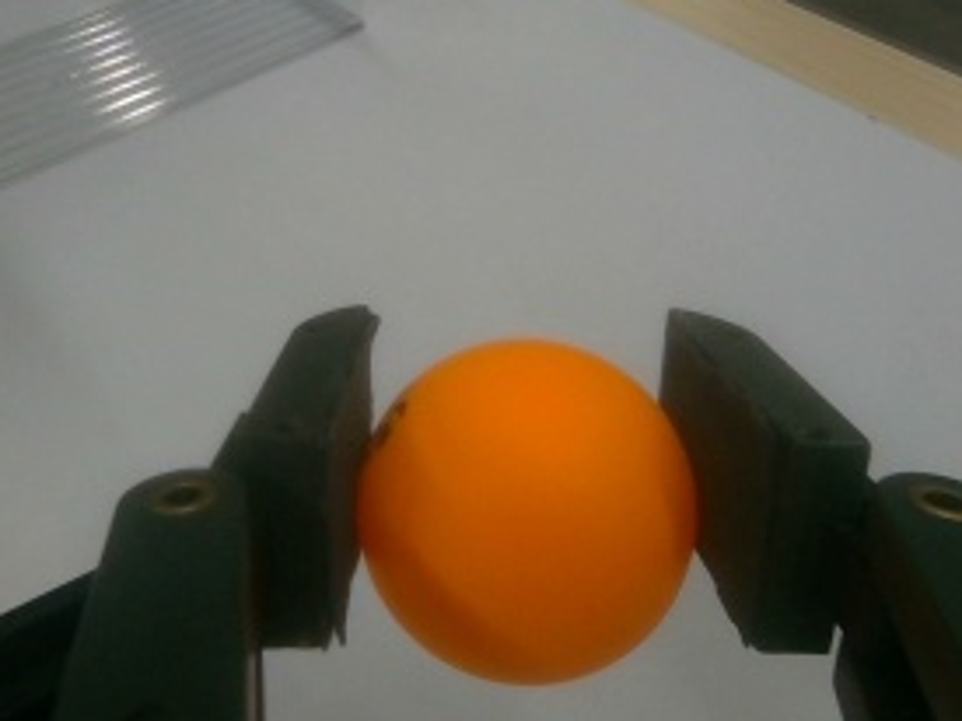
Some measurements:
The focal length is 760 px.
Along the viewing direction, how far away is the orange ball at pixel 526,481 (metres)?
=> roughly 0.075 metres
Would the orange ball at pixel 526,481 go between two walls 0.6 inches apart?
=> no
